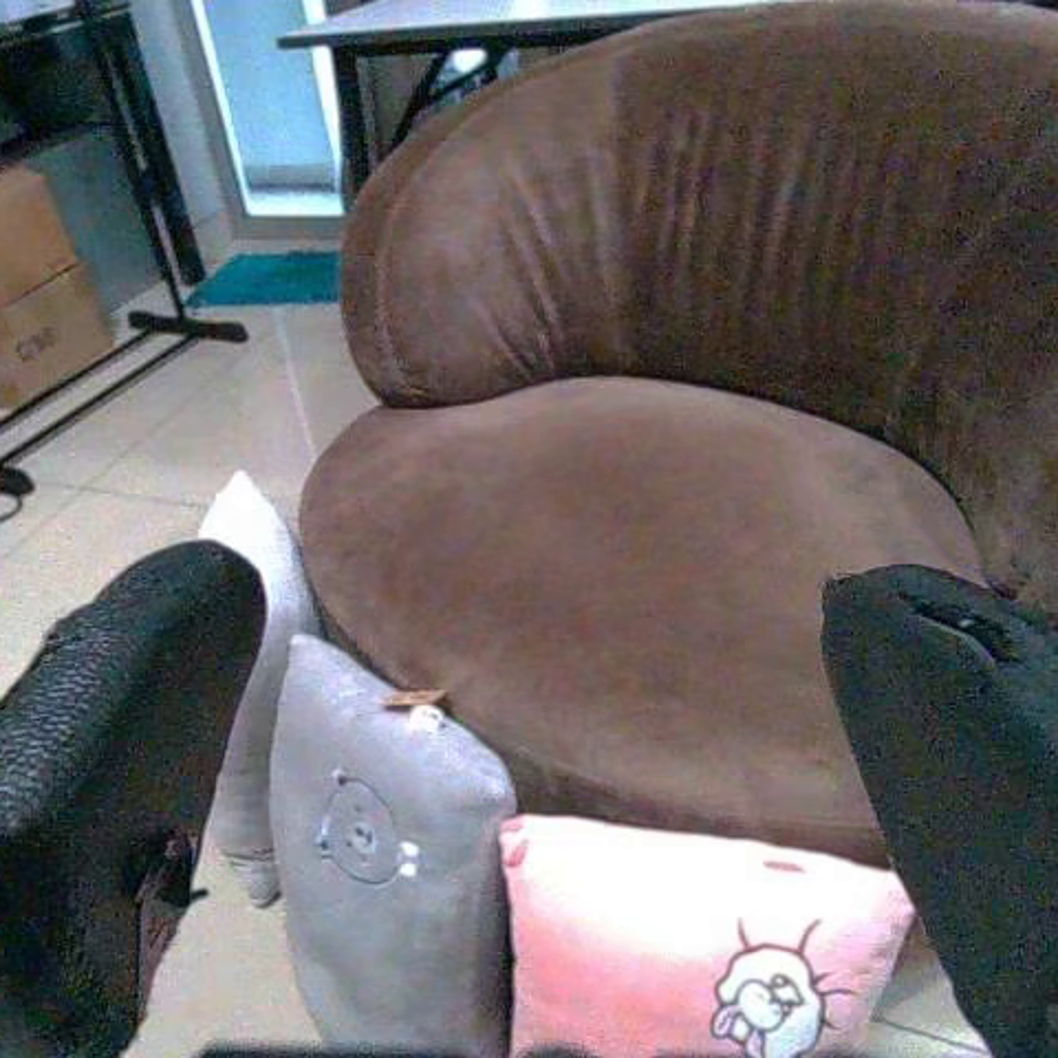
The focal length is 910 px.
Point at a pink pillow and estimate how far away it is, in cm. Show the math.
Pixel: (706, 973)
Opposite edges: (511, 933), (901, 954)
Apparent size = sqrt((901 - 511)**2 + (954 - 933)**2) = 391 px
Real size ~ 25.2 cm
Depth = focal length * real size / apparent size = 910 * 25.2 / 391 = 58.6 cm
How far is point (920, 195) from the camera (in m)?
0.80
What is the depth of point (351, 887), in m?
0.66
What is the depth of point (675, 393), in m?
0.99
